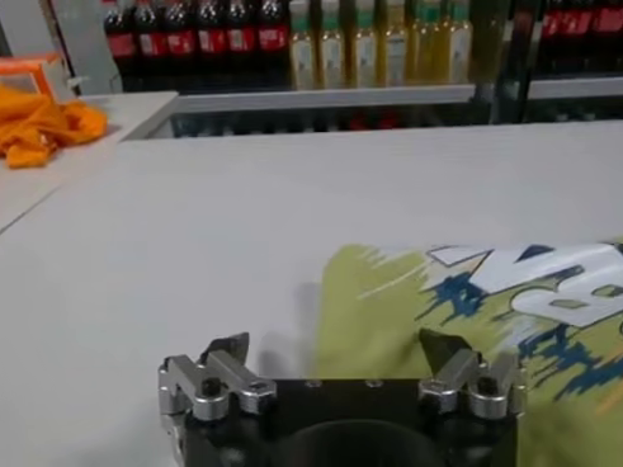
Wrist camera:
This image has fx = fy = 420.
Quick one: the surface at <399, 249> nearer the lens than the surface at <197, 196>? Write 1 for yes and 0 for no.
1
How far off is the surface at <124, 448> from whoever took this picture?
~191 millimetres
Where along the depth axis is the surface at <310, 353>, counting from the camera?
~235 millimetres
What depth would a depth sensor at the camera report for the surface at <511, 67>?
~871 millimetres
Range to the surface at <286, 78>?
~994 millimetres
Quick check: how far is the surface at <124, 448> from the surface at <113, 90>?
~1015 millimetres
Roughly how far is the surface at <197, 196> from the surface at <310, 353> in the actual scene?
~233 millimetres
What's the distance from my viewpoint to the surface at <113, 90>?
~1013 millimetres
